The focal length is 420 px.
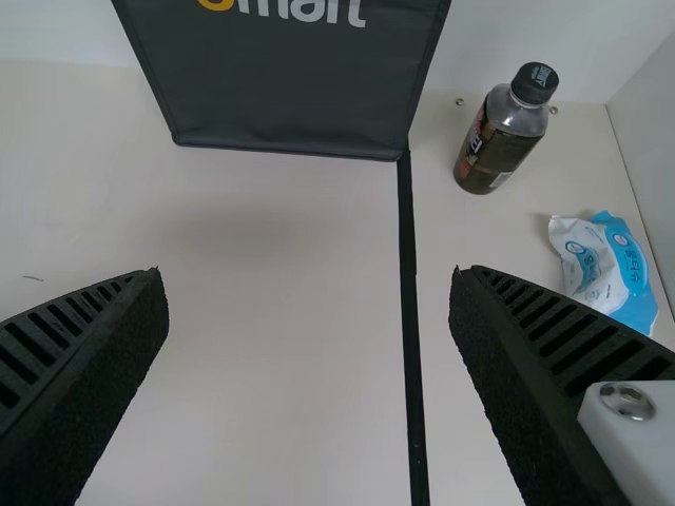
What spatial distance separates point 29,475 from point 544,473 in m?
0.081

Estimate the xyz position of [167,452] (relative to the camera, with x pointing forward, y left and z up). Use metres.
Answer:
(0.380, 0.159, -0.185)

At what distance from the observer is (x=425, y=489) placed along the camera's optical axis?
0.383 meters

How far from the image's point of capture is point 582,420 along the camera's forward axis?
0.207ft

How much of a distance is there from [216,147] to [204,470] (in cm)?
36.7

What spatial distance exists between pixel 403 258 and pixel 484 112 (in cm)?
18.1

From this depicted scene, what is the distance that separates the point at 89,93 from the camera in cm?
55.3

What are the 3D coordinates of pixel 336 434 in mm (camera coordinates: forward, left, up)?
(397, 1, -175)

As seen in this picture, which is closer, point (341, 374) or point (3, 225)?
point (341, 374)

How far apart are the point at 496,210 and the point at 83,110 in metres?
0.551

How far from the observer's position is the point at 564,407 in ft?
0.218

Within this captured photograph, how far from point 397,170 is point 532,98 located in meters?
0.181

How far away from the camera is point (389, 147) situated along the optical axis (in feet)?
1.720

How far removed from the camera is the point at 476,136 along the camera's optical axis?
1.500ft

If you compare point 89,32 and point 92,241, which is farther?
point 89,32

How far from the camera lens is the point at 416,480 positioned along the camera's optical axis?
0.386 metres

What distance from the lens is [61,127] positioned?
1.728 feet

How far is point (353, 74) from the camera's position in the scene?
1.388ft

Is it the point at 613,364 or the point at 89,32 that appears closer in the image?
the point at 613,364

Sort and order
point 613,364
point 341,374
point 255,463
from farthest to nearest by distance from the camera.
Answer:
point 341,374 → point 255,463 → point 613,364

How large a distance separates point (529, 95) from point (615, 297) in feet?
0.732

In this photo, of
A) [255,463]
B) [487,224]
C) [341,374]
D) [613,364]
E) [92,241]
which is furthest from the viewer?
[487,224]

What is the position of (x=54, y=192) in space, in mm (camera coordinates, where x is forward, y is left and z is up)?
(486, 337, 71)
